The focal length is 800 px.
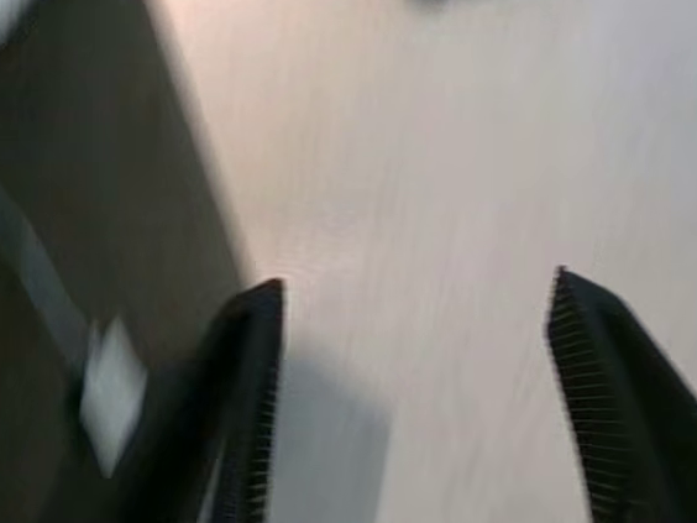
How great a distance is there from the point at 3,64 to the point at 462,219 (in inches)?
7.78

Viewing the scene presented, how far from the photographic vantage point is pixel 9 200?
0.157 meters

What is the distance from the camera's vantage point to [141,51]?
213 millimetres

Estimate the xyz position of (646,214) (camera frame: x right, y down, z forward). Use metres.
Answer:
(0.114, -0.018, 0.305)

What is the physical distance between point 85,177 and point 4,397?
0.055 m

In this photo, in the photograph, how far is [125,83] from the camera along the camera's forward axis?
0.203 metres

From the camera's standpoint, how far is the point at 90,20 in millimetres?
187

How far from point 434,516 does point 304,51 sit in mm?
255

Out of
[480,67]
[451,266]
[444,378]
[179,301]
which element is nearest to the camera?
[179,301]

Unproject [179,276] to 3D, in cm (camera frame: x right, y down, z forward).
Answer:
(-4.9, 0.5, 23.2)

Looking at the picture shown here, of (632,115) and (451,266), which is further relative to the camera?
(632,115)

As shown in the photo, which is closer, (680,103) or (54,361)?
(54,361)

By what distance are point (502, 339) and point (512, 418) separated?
0.106 feet

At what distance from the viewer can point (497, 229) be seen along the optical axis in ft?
1.023

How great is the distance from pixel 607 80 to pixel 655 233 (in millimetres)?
95

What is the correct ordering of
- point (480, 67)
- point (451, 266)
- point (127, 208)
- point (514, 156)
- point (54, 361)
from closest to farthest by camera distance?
point (54, 361)
point (127, 208)
point (451, 266)
point (514, 156)
point (480, 67)

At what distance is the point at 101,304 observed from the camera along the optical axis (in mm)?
190

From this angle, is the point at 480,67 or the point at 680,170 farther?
the point at 480,67

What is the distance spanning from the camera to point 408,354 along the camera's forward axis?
278 millimetres

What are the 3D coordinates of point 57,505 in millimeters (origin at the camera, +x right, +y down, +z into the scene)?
(-63, 53, 170)

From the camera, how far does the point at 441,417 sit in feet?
0.846

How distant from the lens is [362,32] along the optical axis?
41.4 centimetres

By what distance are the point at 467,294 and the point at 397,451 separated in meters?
0.069
